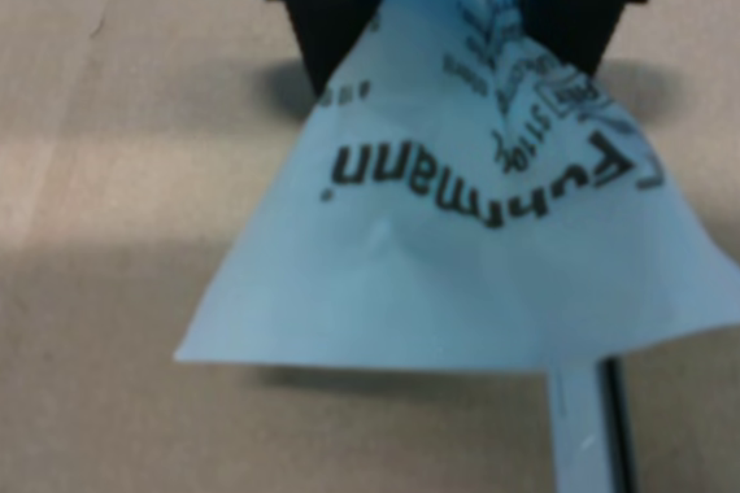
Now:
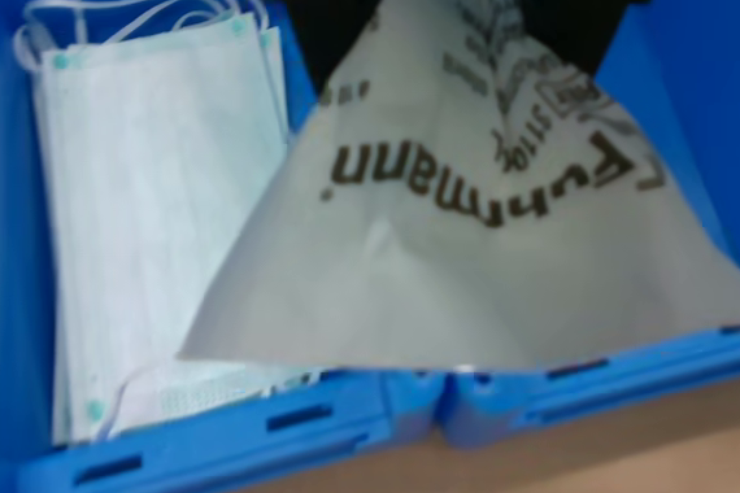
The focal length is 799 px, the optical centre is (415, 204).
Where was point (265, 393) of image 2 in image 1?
out of view
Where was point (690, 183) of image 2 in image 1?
out of view
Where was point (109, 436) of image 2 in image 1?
out of view
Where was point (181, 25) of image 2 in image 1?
out of view
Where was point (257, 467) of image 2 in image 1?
out of view
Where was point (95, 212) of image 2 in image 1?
out of view
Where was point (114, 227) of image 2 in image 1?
out of view
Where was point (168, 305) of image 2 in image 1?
out of view
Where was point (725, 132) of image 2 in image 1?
out of view
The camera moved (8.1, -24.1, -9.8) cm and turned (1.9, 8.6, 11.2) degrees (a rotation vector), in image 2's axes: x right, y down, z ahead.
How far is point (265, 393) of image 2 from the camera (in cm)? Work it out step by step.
Same point in image 1: out of view, so can't triangulate
Depth by eye ≈ 29.3 cm
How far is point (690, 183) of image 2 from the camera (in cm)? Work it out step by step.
Same point in image 1: out of view, so can't triangulate
Depth by eye ≈ 35.5 cm
